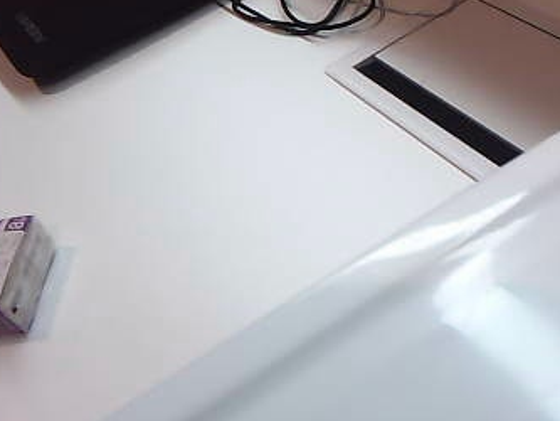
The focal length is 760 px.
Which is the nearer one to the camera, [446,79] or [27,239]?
[27,239]

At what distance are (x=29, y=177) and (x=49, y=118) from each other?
52mm

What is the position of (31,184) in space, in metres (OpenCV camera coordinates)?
(-0.137, -0.015, 0.442)

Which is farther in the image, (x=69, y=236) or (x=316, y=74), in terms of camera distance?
(x=316, y=74)

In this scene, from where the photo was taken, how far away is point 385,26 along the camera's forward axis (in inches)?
18.32

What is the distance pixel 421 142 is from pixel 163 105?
163 millimetres

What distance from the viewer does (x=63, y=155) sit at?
453 mm

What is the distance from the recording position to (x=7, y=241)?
0.369 m

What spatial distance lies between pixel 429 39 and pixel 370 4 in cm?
5.9

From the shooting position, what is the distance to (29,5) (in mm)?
538

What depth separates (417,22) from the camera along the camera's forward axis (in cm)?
46.0

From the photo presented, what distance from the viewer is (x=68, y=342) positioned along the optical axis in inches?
13.99

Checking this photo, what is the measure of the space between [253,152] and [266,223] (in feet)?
0.179

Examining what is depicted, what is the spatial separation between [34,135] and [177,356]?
204 mm

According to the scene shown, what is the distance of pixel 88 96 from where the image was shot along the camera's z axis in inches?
19.29

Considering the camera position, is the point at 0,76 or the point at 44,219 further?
the point at 0,76

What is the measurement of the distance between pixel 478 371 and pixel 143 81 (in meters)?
0.308

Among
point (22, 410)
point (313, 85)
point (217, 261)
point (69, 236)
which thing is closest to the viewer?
point (22, 410)

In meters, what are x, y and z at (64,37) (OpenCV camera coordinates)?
(-0.135, -0.110, 0.502)

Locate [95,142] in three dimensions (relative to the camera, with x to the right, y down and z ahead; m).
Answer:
(-0.106, -0.039, 0.455)

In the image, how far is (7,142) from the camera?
0.476 meters

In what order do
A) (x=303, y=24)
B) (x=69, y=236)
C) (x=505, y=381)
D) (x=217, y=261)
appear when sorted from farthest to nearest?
(x=303, y=24)
(x=69, y=236)
(x=217, y=261)
(x=505, y=381)

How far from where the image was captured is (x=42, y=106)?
49.3cm
